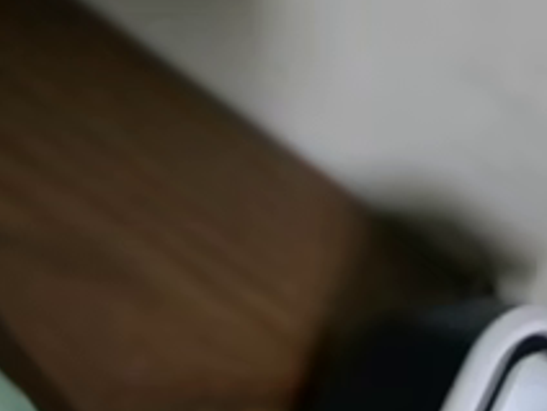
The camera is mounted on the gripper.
Find the distance between pixel (223, 215) and the camera. 28.8 cm
what is distance of pixel (525, 288) to the camera 35.7 cm
Checking: how far is pixel (119, 91) from my camera right now? 27.4 cm
Now determine: pixel (403, 231) or pixel (81, 332), which is farther from the camera? pixel (403, 231)
